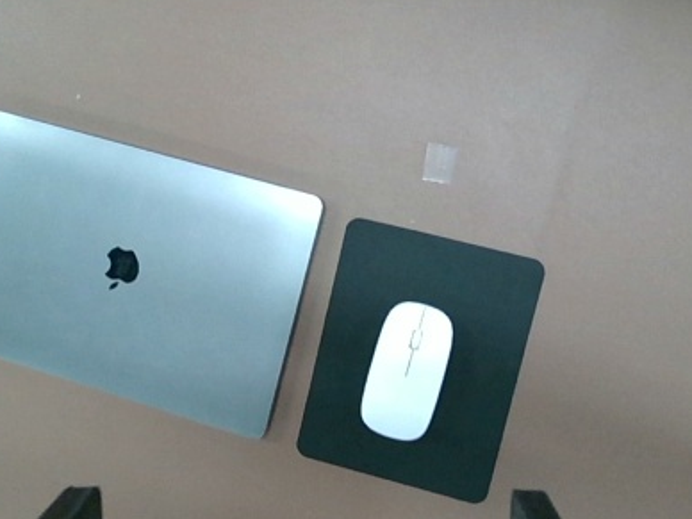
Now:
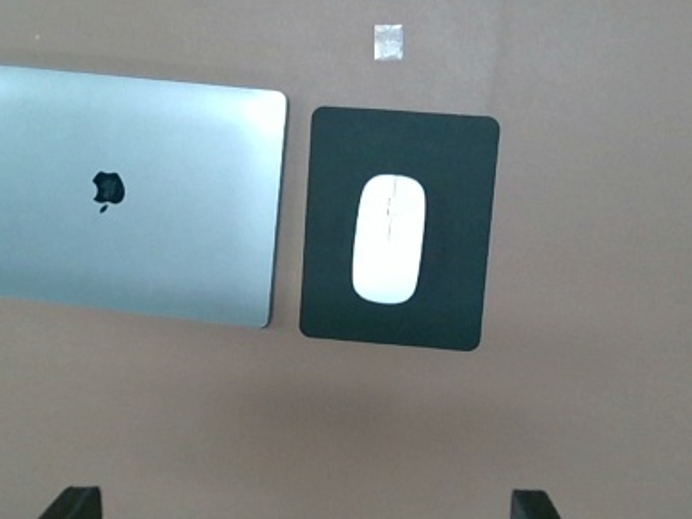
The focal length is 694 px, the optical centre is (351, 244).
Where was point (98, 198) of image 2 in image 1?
[110, 274]
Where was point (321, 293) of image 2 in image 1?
[326, 414]
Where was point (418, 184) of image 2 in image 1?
[447, 318]
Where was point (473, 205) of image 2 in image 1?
[503, 350]
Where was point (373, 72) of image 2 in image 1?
[419, 191]
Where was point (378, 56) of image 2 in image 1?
[427, 176]
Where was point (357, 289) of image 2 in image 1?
[364, 418]
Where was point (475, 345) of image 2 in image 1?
[481, 497]
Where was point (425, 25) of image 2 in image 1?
[481, 152]
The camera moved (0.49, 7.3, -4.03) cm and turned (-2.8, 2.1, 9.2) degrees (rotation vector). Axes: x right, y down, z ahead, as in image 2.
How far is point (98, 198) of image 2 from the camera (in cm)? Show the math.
Match in image 1: (110, 274)
Lens distortion: small
Corrected for the turn = (110, 274) rotated by (2.8, -2.1, -9.2) degrees = (87, 281)
Shift in y = 281 − 198 = 83 px
Pixels from centre = 281 − 244 = 37 px
Depth = (focal length × move down − pixels from centre × move ahead) ÷ shift = (694 × 7.3 − 37 × (-4.03)) ÷ 83 = (5066.2 − (-149.11)) ÷ 83 = 5215.31 ÷ 83 = 62.8 cm
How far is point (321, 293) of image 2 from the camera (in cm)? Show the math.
Match in image 1: (326, 414)
Lens distortion: small
Corrected for the turn = (326, 414) rotated by (2.8, -2.1, -9.2) degrees = (326, 383)
Shift in y = 383 − 293 = 90 px
Pixels from centre = 383 − 244 = 139 px
Depth = (focal length × move down − pixels from centre × move ahead) ÷ shift = (694 × 7.3 − 139 × (-4.03)) ÷ 90 = (5066.2 − (-560.17)) ÷ 90 = 5626.37 ÷ 90 = 62.5 cm
